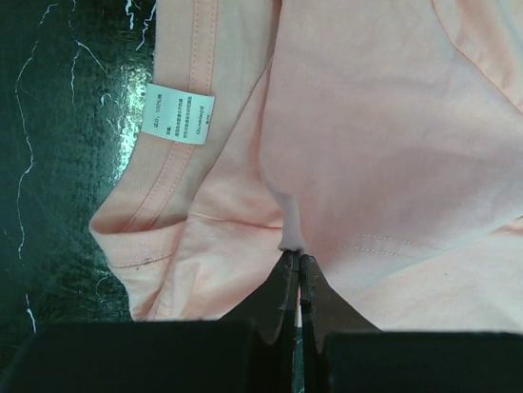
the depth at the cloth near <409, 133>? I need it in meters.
0.222 m from the camera.
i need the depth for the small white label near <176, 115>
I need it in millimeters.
Around 183 mm.
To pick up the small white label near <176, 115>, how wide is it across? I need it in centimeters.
Somewhere near 3.2 cm.
